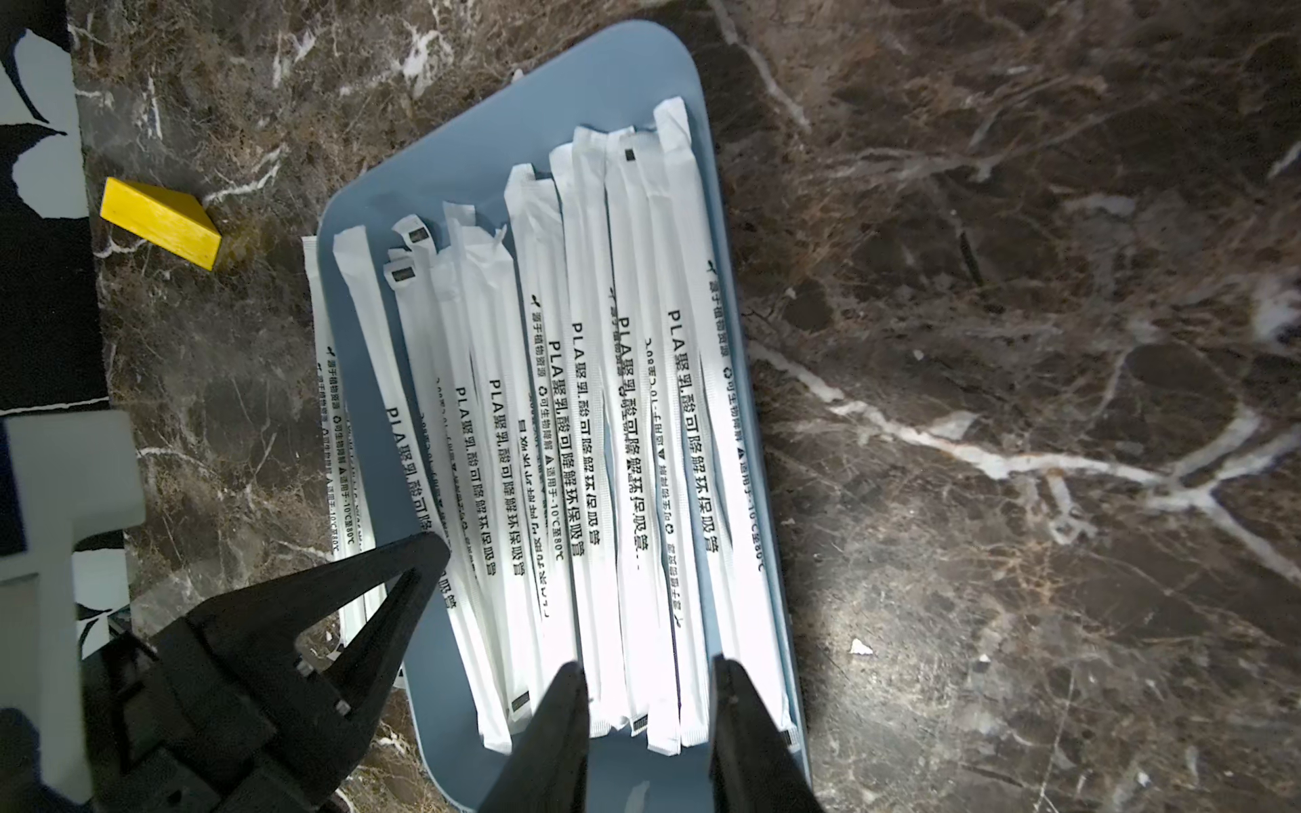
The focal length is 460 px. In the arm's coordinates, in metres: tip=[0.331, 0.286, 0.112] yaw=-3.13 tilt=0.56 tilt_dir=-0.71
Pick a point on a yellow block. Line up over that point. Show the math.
Yellow block: pixel (156, 213)
Going straight down, the gripper lands at: (746, 535)
Gap right in the image ≈ -0.386 m
Gap up in the image ≈ 0.149 m
Image right, in the arm's axes = (cos(yaw), sin(yaw)) = (cos(-3.13), sin(-3.13)) = (-1.000, -0.012)
Image up, in the arm's axes = (-sin(yaw), cos(yaw)) = (0.012, -1.000)
Move = gap right × image right + gap up × image up = -0.386 × (-1.000, -0.012) + 0.149 × (0.012, -1.000) = (0.388, -0.144) m
New position = tip + move = (0.331, 0.286) + (0.388, -0.144) = (0.719, 0.142) m
Length of the move = √(0.388² + (-0.144)²) = 0.414 m
Lined up before moving (within 0.02 m)? 0.414 ≥ 0.02, so no
